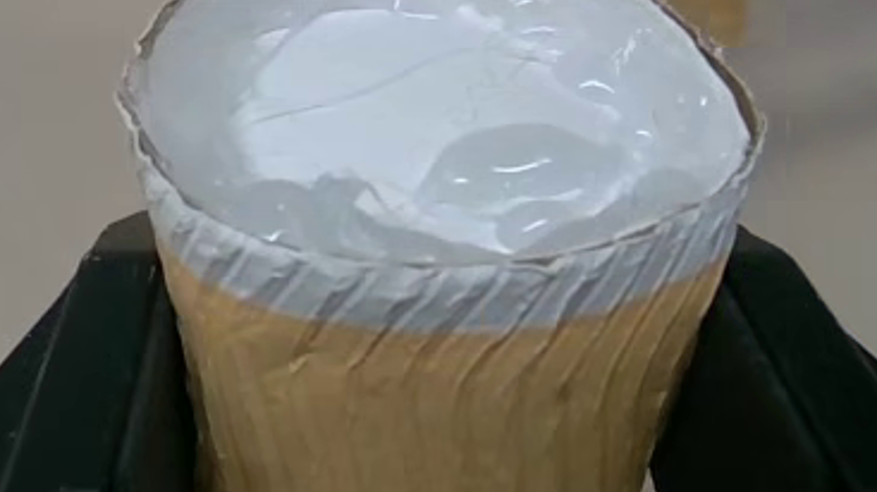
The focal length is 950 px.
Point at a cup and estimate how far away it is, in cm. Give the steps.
Location: (448, 163)
Edge pixels: (188, 359), (715, 284)
Size in pixels = √((715 − 188)² + (359 − 284)²) = 532 px
True size ≈ 4.1 cm
Distance = focal length × true size ÷ size in pixels = 950 × 4.1 ÷ 532 = 7.3 cm
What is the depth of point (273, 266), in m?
0.062
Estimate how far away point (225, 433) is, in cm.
7.3
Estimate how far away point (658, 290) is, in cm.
6.7
